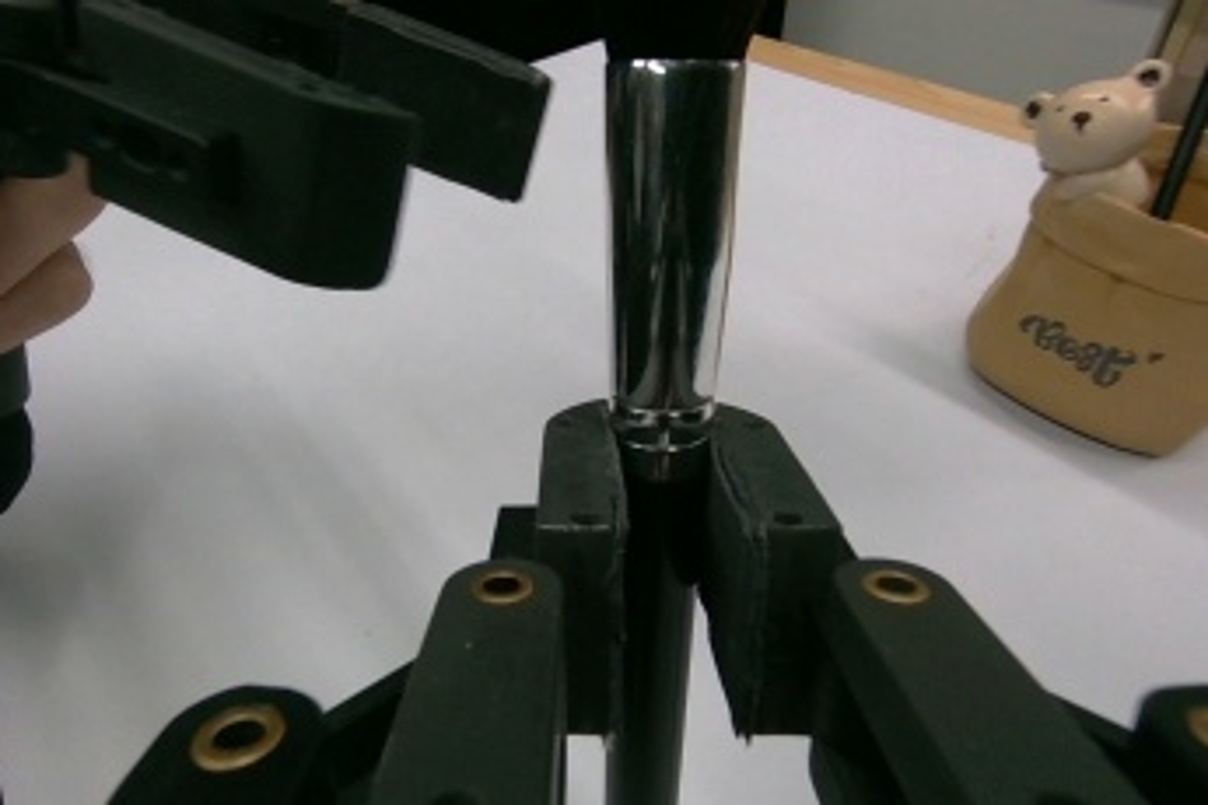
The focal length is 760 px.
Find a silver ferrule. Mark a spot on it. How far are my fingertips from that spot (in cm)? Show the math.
Where the fingertips would meet: at (649, 464), depth ≈ 11.2 cm
Silver ferrule: at (670, 96), depth ≈ 6.5 cm
Forward = object depth − fingertip depth = 6.5 − 11.2 = -4.7 cm
Right of the fingertips ≈ -0.2 cm
Down from the fingertips ≈ -3.4 cm
Distance = √(forward² + right² + down²) = √((-4.7)² + (-0.2)² + (-3.4)²) = 5.8 cm
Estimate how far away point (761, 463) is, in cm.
8.0
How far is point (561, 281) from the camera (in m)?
0.338
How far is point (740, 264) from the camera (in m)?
0.340
